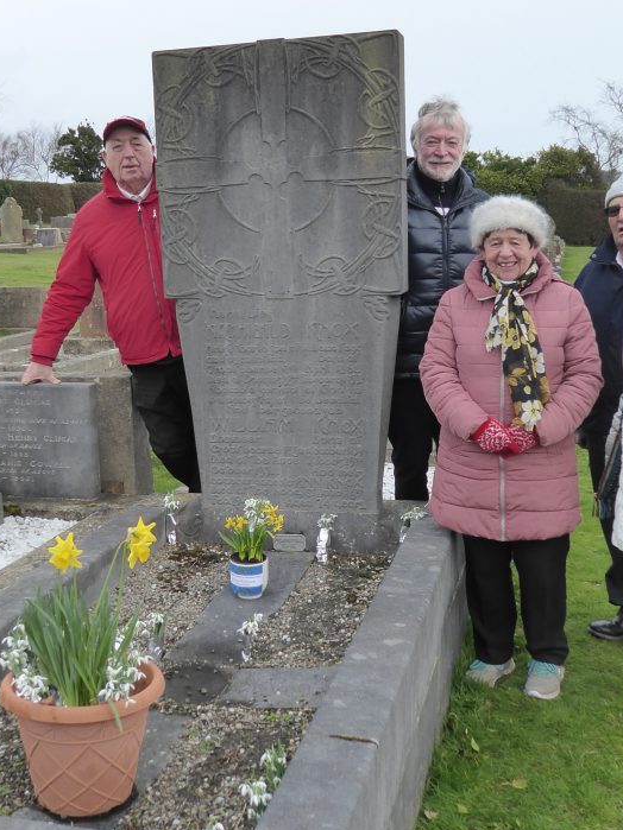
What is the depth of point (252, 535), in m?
4.434
